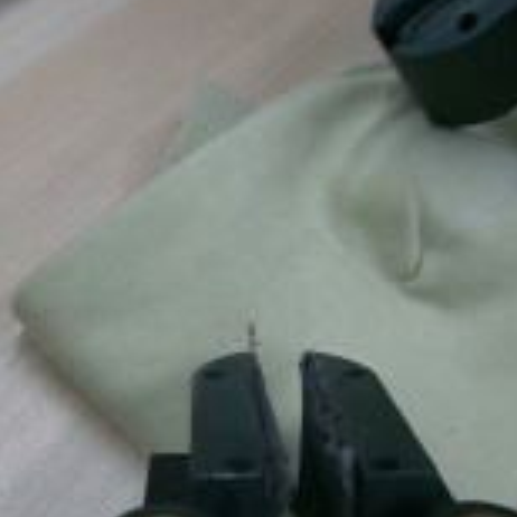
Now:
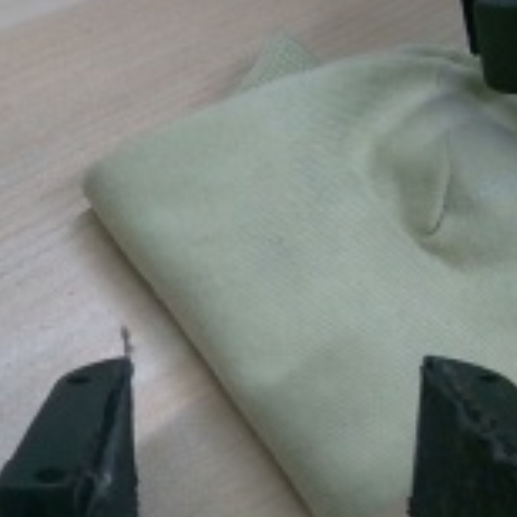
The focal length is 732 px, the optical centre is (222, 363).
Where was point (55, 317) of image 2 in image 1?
[9, 462]
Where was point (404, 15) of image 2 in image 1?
[345, 18]
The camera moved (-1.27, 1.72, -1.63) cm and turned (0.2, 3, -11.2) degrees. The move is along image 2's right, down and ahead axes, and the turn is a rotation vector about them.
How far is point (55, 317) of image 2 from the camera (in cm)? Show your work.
In image 1: (9, 462)
Lens distortion: small
Without the rotation = (9, 462) rotated by (-0.2, -3, 11.2) degrees = (-49, 419)
Shift in x = -49 - 55 = -104 px
Pixels from centre = -49 - 222 = -271 px
Depth = (focal length * move right - pixels from centre * move ahead) / shift = (732 * (-1.27) - (-271) * (-1.63)) / (-104) = (-929.64 - 441.73) / (-104) = -1371.37 / (-104) = 13.2 cm
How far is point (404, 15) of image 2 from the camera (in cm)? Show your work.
In image 1: (345, 18)
Lens distortion: small
Without the rotation = (345, 18) rotated by (-0.2, -3, 11.2) degrees = (369, 51)
Shift in y = 51 - 15 = 36 px
Pixels from centre = 51 - 363 = -312 px
Depth = (focal length * move down - pixels from centre * move ahead) / shift = (732 * 1.72 - (-312) * (-1.63)) / 36 = (1259.04 - 508.56) / 36 = 750.48 / 36 = 20.8 cm
